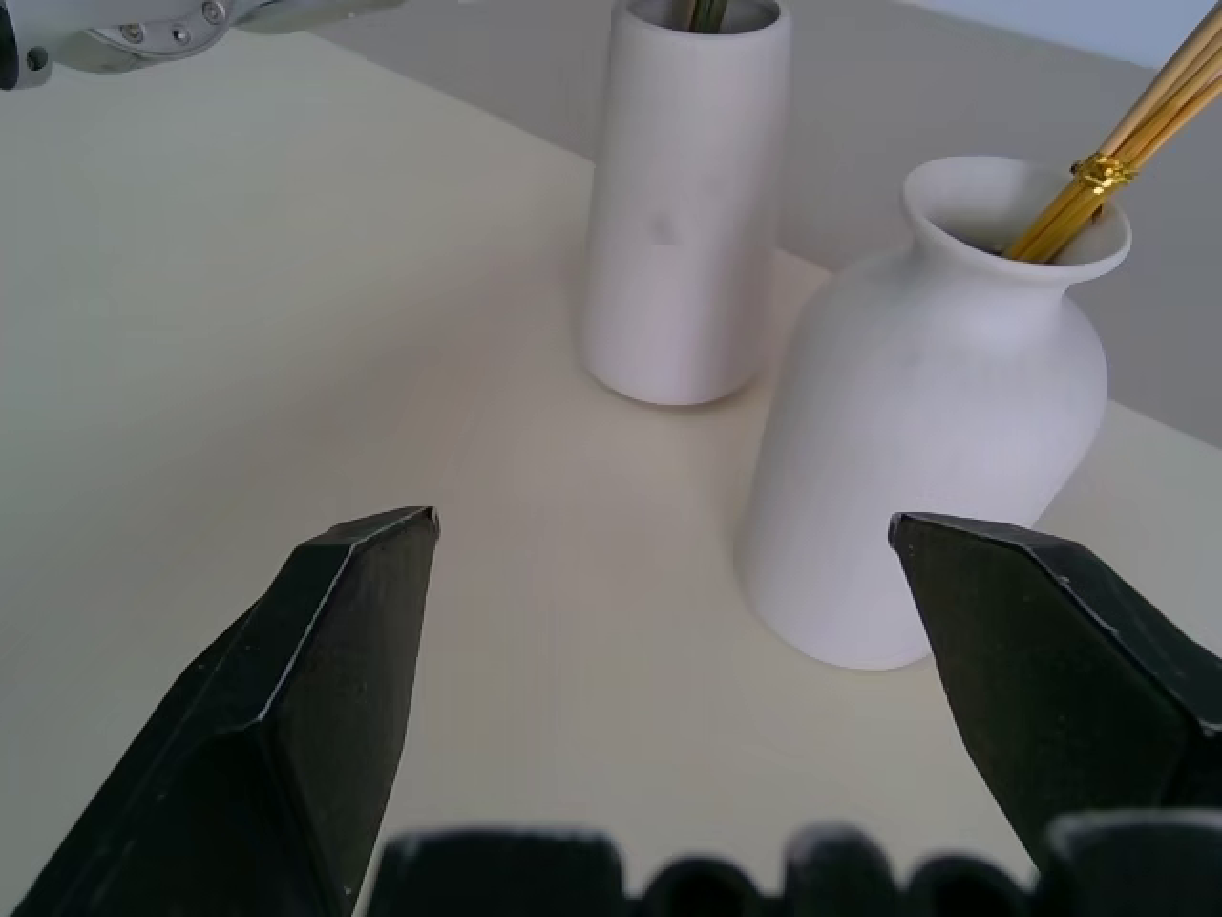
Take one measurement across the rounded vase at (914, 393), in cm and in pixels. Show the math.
Actual span ≈ 7.9 cm
Edge pixels: (803, 308), (1050, 499)
Apparent span = sqrt((1050 - 803)^2 + (499 - 308)^2) = 312 px
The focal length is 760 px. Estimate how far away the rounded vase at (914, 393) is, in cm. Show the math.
Distance from the camera = focal length * actual span / apparent span = 760 * 7.9 / 312 = 19.2 cm
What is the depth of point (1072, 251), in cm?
17.0
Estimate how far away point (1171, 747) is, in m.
0.059
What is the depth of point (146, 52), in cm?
21.4
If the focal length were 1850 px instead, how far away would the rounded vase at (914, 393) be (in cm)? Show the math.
Distance from the camera = focal length * actual span / apparent span = 1850 * 7.9 / 312 = 46.8 cm
